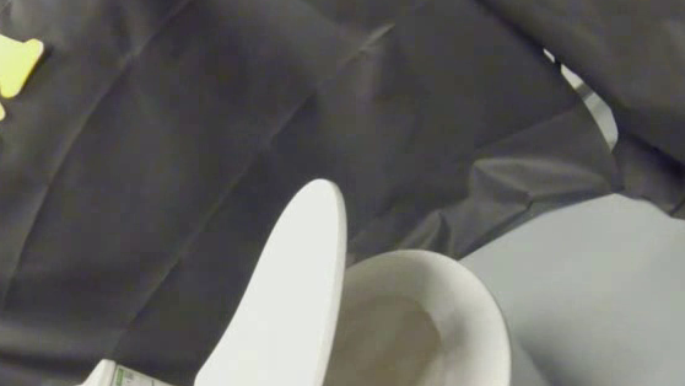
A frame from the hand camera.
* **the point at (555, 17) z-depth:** 55 cm.
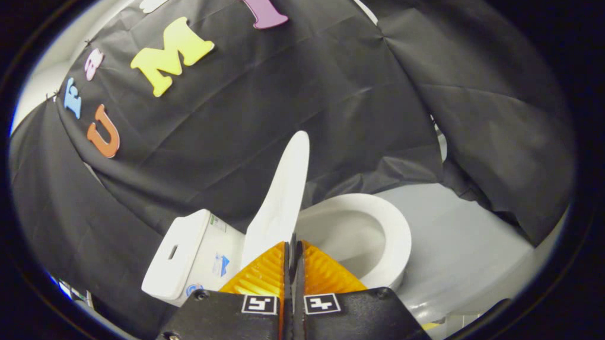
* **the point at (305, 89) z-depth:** 82 cm.
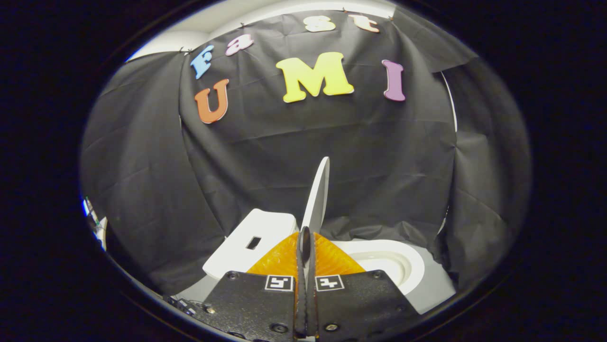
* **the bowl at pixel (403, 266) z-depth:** 36 cm.
